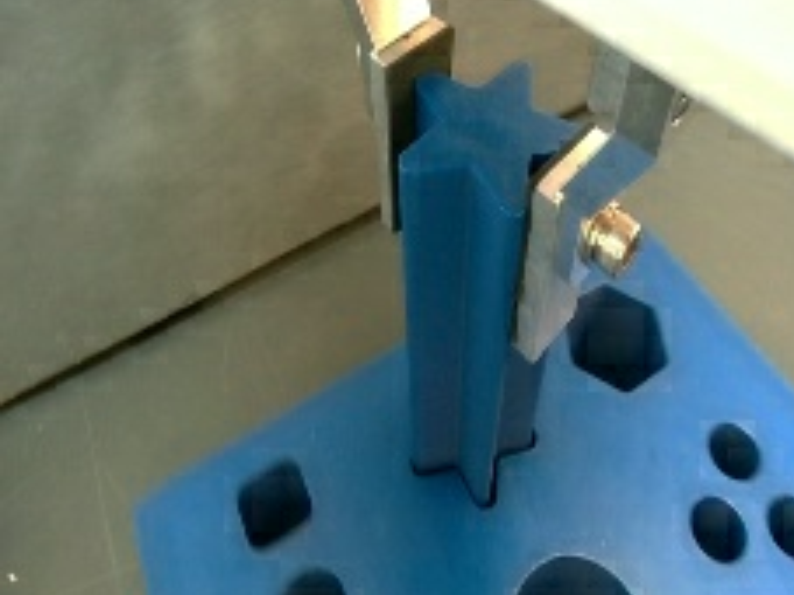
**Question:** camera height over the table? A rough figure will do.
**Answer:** 217 millimeters

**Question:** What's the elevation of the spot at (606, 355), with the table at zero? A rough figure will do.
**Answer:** 21 millimeters

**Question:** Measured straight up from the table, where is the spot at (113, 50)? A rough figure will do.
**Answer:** 82 millimeters

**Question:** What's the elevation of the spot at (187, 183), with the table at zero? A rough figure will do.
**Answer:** 38 millimeters

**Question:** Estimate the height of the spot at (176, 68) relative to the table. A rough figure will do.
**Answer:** 72 millimeters

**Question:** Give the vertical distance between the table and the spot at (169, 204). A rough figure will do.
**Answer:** 35 millimeters

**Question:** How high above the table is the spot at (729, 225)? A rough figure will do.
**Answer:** 0 millimeters

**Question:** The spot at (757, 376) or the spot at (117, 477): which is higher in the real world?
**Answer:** the spot at (757, 376)

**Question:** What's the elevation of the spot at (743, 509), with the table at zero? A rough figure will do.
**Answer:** 49 millimeters

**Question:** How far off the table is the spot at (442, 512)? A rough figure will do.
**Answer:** 49 millimeters

